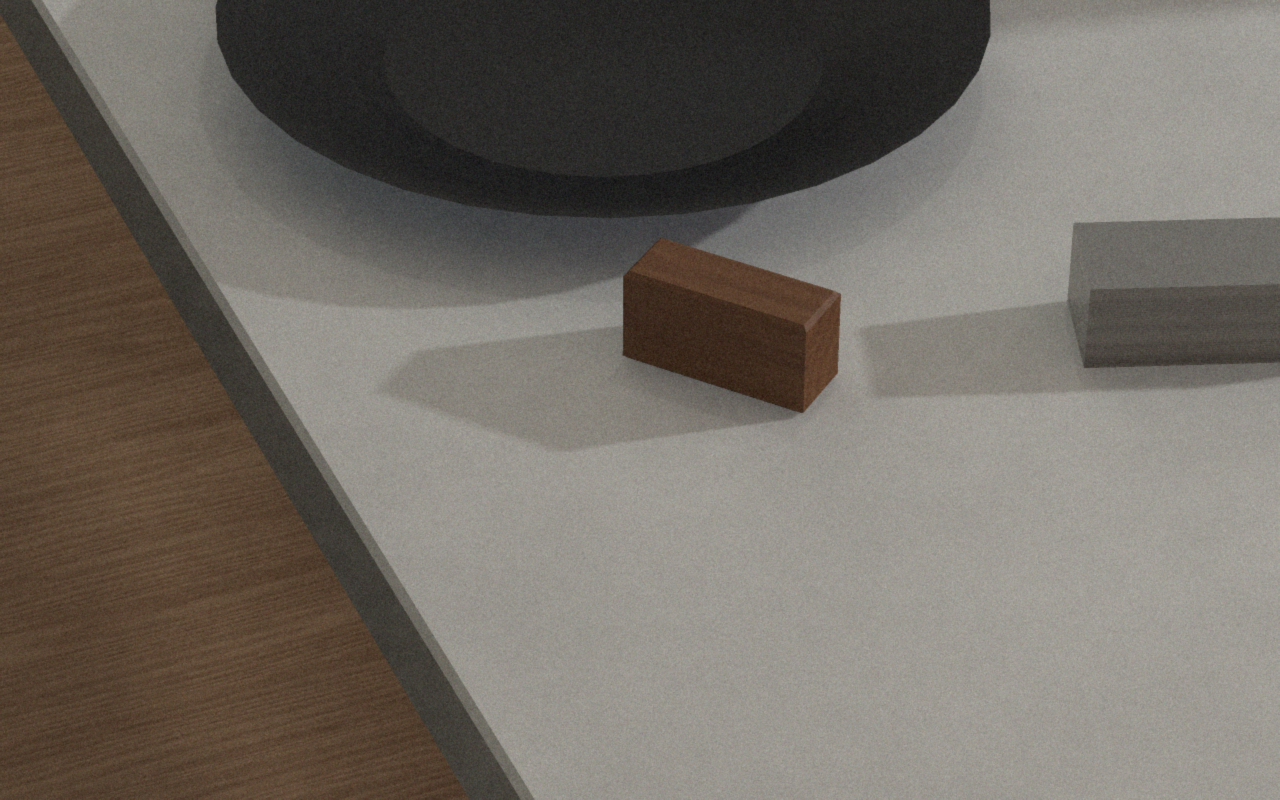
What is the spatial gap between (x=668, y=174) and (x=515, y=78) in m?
0.07

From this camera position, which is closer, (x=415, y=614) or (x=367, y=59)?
(x=415, y=614)

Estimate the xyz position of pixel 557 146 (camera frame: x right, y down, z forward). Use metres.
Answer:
(-0.022, -0.068, 1.112)

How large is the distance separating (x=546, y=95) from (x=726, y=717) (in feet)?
0.85

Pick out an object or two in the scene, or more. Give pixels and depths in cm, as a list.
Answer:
- block (731, 324): 101.6 cm

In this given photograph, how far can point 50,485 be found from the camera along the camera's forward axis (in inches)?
89.88

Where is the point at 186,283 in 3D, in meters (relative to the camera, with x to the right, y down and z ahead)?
(-0.119, -0.030, 1.089)

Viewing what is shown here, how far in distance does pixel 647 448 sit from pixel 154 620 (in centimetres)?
121.1

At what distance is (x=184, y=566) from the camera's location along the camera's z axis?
2.23 meters

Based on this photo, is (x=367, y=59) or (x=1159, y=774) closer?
(x=1159, y=774)

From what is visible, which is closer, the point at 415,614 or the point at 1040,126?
the point at 415,614

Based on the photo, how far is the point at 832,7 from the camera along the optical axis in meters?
1.17

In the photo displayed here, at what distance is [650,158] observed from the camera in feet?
3.63

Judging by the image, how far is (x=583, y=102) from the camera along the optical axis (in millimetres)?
1130

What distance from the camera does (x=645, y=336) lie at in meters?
1.03

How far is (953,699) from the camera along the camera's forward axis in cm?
93.4

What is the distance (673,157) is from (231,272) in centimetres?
12.4

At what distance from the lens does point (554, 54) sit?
1151 mm
